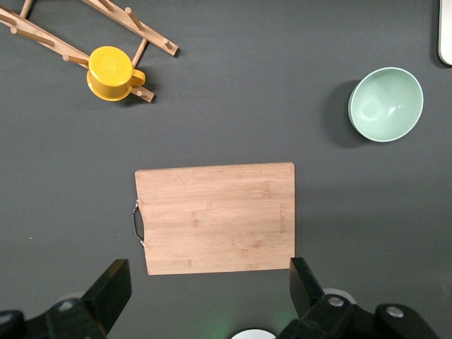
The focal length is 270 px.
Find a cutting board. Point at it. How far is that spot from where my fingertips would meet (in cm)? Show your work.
Where the fingertips would meet: at (211, 275), depth ≈ 16.4 cm
Cutting board: at (215, 218), depth ≈ 58.7 cm
Forward = object depth - fingertip depth = 58.7 - 16.4 = 42.3 cm
Right of the fingertips ≈ -1.6 cm
Down from the fingertips ≈ 3.6 cm
Distance = sqrt(forward^2 + right^2 + down^2) = sqrt(42.3^2 + (-1.6)^2 + 3.6^2) = 42.5 cm
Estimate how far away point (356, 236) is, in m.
0.61
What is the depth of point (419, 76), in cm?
54.2
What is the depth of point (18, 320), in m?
0.10
